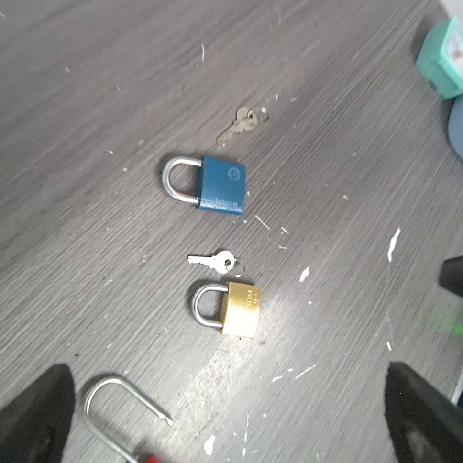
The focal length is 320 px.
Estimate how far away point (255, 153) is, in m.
0.269
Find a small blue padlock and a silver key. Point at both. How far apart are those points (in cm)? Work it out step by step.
Small blue padlock: pixel (222, 177), depth ≈ 23.7 cm
Silver key: pixel (222, 260), depth ≈ 24.2 cm
Gap across the image ≈ 5.9 cm
Depth gap = 24.2 - 23.7 = 0.5 cm
Straight-line distance = √(gap across the image² + depth gap²) = √(5.9² + 0.5²) = 5.9 cm
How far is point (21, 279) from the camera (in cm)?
19.1
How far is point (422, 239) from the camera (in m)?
0.339
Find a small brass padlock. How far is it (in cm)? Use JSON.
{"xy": [237, 323], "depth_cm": 23.3}
